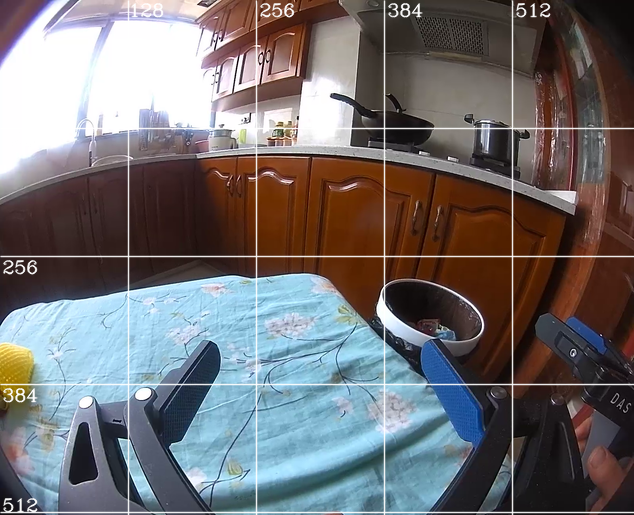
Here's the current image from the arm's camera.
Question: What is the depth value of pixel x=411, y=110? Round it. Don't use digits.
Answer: One hundred seven centimetres

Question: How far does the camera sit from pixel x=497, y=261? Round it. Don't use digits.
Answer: Sixty-three centimetres

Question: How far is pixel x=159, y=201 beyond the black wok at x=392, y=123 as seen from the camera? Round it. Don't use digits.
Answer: Thirty-eight centimetres

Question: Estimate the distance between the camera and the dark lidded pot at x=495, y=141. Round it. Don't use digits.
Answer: Sixty-seven centimetres

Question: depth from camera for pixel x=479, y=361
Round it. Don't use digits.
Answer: Seventy-six centimetres

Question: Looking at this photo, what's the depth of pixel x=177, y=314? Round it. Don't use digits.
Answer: Thirty-six centimetres

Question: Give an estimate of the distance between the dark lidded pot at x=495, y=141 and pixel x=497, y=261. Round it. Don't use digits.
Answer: Forty-eight centimetres

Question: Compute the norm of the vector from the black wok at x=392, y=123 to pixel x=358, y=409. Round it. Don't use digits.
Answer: Ninety-six centimetres

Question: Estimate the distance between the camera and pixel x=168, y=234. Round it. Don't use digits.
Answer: One hundred thirty-one centimetres

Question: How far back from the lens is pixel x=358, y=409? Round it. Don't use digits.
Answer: Twenty-four centimetres

